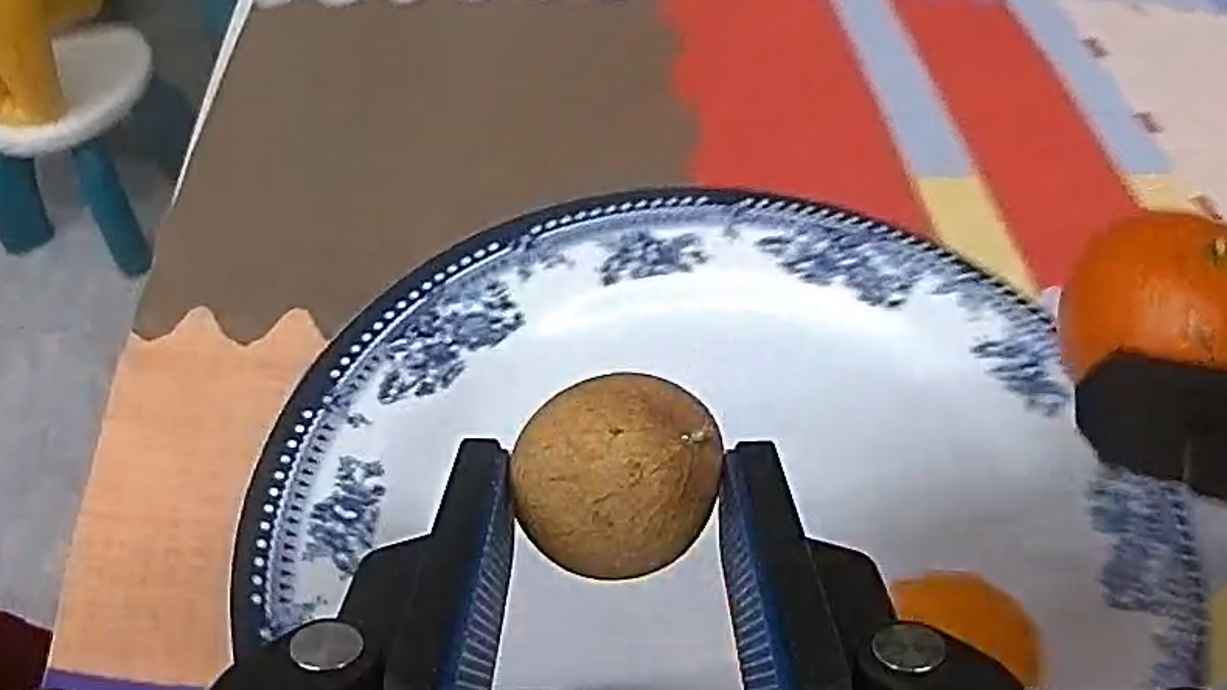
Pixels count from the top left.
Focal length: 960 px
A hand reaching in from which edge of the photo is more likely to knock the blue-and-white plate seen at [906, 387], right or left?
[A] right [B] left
A
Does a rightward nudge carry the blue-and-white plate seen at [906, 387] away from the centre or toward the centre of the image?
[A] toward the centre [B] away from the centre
B
